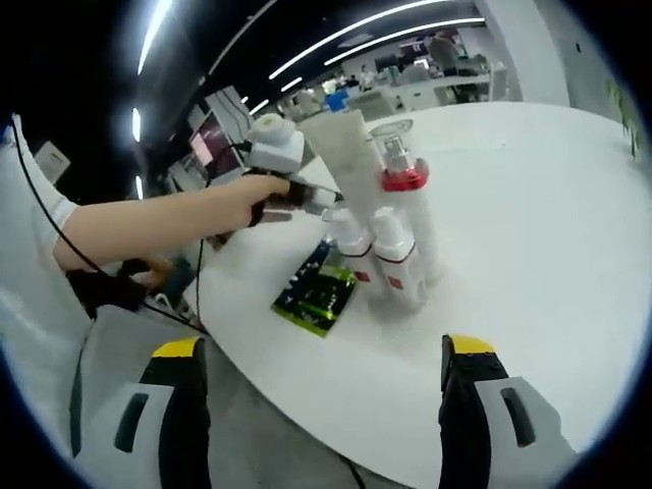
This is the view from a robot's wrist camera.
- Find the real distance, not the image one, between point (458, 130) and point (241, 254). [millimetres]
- 697 mm
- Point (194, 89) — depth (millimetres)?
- 393 mm
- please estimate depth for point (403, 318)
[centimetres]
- 20.4 cm
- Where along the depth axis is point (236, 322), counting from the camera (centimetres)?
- 32.3 cm
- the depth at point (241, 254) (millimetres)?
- 507 mm
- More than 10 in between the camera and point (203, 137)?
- yes
